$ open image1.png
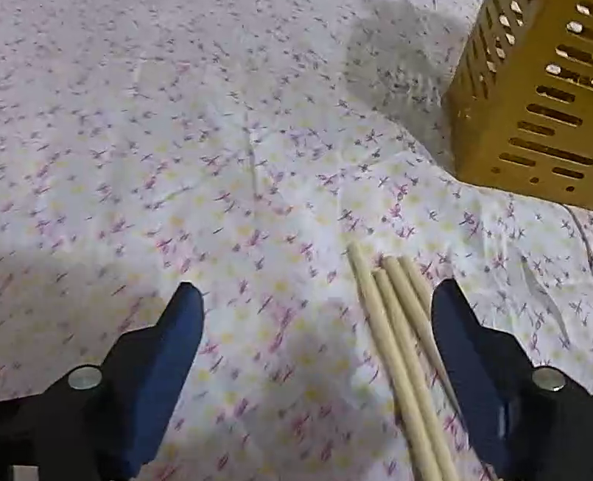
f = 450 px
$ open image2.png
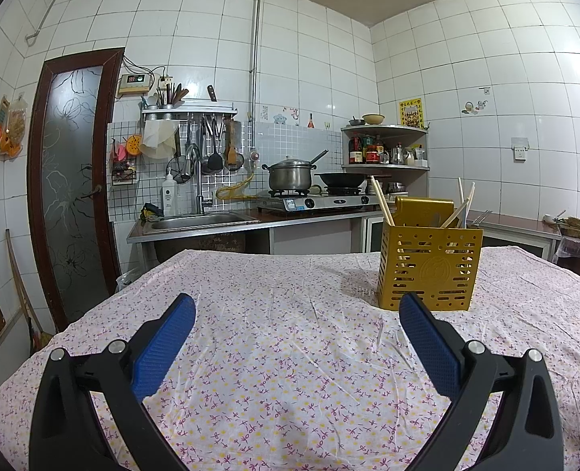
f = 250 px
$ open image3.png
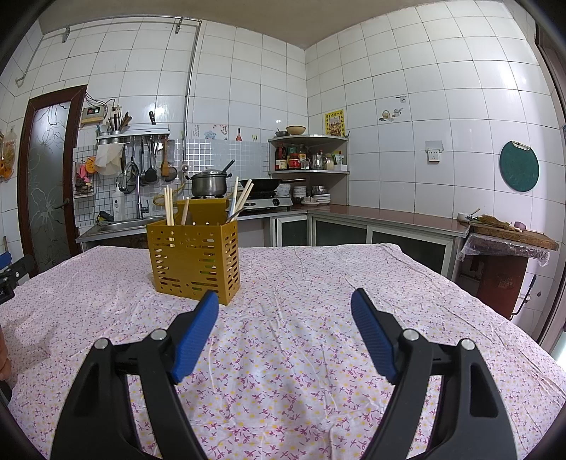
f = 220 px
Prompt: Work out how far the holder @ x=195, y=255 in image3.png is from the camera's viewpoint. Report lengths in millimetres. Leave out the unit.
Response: 325

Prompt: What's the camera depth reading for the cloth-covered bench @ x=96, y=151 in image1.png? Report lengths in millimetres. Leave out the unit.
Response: 201

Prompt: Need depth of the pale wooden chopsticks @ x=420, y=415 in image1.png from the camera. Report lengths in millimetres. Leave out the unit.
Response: 154

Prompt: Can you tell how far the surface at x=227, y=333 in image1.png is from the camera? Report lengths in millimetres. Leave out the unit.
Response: 165

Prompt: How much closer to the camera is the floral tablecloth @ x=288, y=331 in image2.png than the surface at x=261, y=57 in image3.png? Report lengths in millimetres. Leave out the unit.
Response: 1440

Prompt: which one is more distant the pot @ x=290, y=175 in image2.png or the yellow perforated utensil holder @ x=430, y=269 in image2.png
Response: pot

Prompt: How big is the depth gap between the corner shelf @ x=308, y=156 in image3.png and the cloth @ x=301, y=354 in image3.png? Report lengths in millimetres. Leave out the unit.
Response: 1830

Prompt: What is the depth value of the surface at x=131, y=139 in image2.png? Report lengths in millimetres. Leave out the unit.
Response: 1128

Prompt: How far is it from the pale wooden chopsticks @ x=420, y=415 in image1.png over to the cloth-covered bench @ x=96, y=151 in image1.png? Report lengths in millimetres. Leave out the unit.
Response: 182

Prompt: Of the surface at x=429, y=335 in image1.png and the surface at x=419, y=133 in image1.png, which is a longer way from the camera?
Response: surface at x=419, y=133 in image1.png

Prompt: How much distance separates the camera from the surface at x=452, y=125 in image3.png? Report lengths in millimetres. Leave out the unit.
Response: 1073

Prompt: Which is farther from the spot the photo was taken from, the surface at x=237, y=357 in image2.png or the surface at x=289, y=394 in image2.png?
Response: surface at x=237, y=357 in image2.png

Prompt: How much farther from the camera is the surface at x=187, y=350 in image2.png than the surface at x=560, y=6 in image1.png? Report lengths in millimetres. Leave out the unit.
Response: 110

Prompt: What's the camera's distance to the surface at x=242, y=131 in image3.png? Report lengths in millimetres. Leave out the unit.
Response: 1793

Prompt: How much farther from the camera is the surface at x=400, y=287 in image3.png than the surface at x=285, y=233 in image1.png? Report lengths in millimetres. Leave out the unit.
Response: 174

